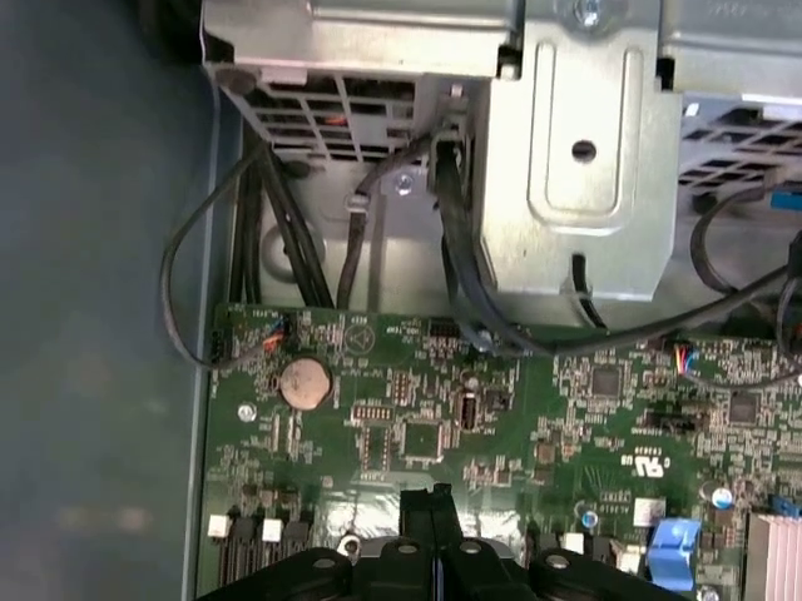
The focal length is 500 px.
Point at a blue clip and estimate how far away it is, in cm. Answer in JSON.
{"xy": [672, 545], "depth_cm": 20.0}
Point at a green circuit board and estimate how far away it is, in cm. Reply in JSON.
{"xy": [541, 443], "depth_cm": 20.2}
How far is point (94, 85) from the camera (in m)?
0.122
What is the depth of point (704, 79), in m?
0.124
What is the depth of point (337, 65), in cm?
12.5
